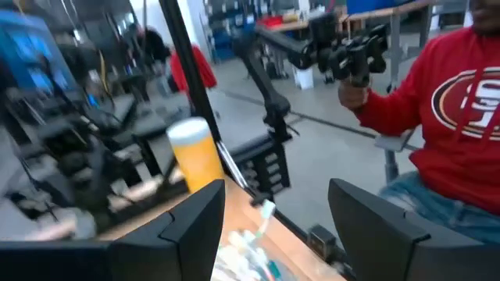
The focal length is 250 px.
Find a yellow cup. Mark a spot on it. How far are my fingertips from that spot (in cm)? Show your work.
Where the fingertips would meet: at (275, 187), depth ≈ 11.0 cm
Yellow cup: at (190, 135), depth ≈ 61.4 cm
Forward = object depth - fingertip depth = 61.4 - 11.0 = 50.4 cm
Right of the fingertips ≈ -16.0 cm
Down from the fingertips ≈ -3.7 cm
Total distance = √(forward² + right² + down²) = √(50.4² + (-16.0)² + (-3.7)²) = 53.0 cm
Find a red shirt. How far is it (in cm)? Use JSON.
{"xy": [445, 98], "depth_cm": 63.3}
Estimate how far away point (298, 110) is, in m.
3.384
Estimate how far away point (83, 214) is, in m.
0.728
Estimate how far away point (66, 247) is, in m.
0.035
